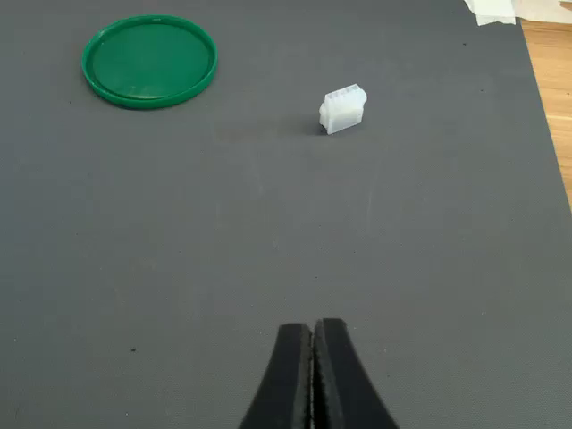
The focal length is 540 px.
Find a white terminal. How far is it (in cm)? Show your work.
Location: (344, 110)
Edges: (319, 117), (367, 99)
Apparent size = sqrt((367 - 319)**2 + (117 - 99)**2) = 51 px
True size ~ 3.1 cm
Distance = focal length * true size / apparent size = 540 * 3.1 / 51 = 32.8 cm
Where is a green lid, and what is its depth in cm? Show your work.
Location: (148, 60)
Edges: (81, 62), (217, 62)
Apparent size = 217 - 81 = 136 px
True size ~ 8.7 cm
Distance = focal length * true size / apparent size = 540 * 8.7 / 136 = 34.5 cm
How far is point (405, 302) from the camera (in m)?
0.275
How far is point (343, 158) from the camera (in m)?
0.329
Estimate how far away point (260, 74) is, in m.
0.368
